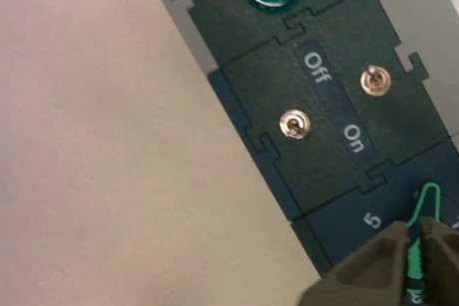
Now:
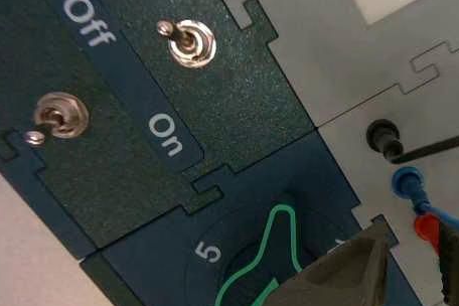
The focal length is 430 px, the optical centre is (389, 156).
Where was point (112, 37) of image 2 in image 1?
[329, 77]
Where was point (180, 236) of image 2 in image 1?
[356, 207]
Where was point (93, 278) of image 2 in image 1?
[297, 234]
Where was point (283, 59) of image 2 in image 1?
[431, 91]
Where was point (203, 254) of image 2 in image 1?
[369, 221]
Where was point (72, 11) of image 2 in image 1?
[309, 62]
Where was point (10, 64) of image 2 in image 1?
[271, 93]
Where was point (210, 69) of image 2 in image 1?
[386, 97]
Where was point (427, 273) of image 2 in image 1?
out of view
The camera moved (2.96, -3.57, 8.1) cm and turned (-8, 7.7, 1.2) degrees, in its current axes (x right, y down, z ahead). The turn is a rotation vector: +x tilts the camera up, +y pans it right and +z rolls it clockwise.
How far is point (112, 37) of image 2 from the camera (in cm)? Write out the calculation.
In image 1: (329, 77)
Lens distortion: small
Without the rotation = (329, 77) rotated by (8, -7.7, -1.2) degrees = (263, 11)
Parallax in x = 263 - 112 = 151 px
Pixels from centre = 263 - 389 = -126 px
Depth = (focal length * move right - pixels from centre * move ahead) / parallax = (430 * 2.96 - (-126) * 8.1) / 151 = (1272.8 - (-1020.6)) / 151 = 2293.4 / 151 = 15.2 cm
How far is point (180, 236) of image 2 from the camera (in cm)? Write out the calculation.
In image 1: (356, 207)
Lens distortion: small
Without the rotation = (356, 207) rotated by (8, -7.7, -1.2) degrees = (298, 148)
Parallax in x = 298 - 180 = 118 px
Pixels from centre = 298 - 389 = -91 px
Depth = (focal length * move right - pixels from centre * move ahead) / parallax = (430 * 2.96 - (-91) * 8.1) / 118 = (1272.8 - (-737.1)) / 118 = 2009.9 / 118 = 17.0 cm
